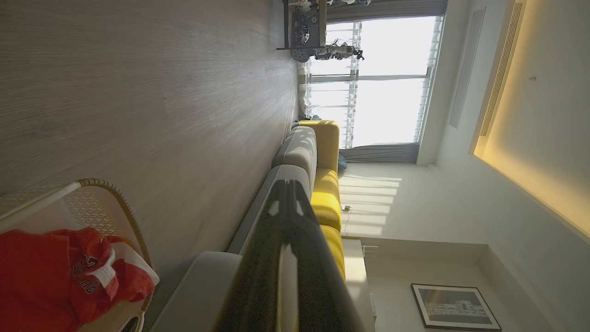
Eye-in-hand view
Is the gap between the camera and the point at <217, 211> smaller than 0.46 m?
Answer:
No.
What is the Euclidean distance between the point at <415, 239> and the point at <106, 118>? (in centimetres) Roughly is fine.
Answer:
~279 cm.
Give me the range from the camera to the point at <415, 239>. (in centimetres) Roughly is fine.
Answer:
~243 cm.
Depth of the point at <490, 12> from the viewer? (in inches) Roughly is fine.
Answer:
~113 in.
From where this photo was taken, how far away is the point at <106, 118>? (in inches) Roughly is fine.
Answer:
~20 in.
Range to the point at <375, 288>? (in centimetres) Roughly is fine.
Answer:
~219 cm.
